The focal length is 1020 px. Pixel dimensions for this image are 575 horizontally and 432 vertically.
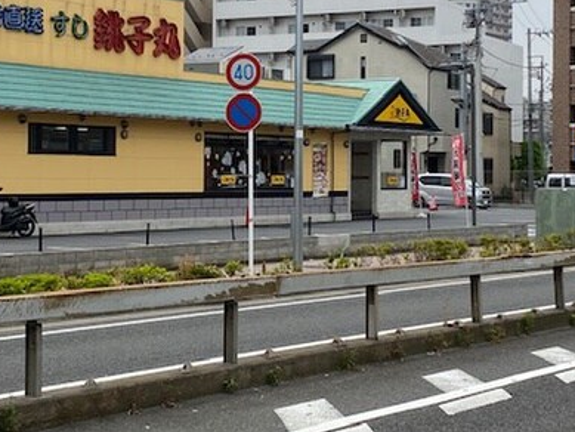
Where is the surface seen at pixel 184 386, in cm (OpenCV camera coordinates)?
(-76, 126, 763)

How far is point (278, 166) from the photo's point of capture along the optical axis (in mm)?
34708

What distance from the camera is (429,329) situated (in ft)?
33.6

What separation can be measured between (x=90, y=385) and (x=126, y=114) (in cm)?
2232

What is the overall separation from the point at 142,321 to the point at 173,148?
18610mm

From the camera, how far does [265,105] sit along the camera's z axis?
3329cm

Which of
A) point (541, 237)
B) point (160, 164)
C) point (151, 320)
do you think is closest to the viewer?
point (151, 320)

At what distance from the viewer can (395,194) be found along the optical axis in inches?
1587

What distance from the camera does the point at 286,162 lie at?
115 feet

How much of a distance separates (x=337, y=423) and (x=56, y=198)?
21752 millimetres

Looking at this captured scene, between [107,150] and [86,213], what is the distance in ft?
6.42

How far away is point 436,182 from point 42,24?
108 ft

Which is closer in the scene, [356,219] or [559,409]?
[559,409]

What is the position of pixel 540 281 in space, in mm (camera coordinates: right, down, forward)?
(4469, 1158, 18203)

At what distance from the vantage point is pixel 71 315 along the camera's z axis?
282 inches

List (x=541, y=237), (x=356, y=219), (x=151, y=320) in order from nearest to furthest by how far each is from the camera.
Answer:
(x=151, y=320) → (x=541, y=237) → (x=356, y=219)

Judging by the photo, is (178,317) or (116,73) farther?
(116,73)

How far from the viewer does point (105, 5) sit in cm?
2930

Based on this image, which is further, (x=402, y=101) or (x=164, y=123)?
(x=402, y=101)

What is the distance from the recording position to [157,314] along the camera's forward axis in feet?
43.8

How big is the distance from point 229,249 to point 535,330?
10.4 m

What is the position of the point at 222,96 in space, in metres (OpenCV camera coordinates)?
(-2.05, -3.75, 32.06)

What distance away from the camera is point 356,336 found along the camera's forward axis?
11.1m
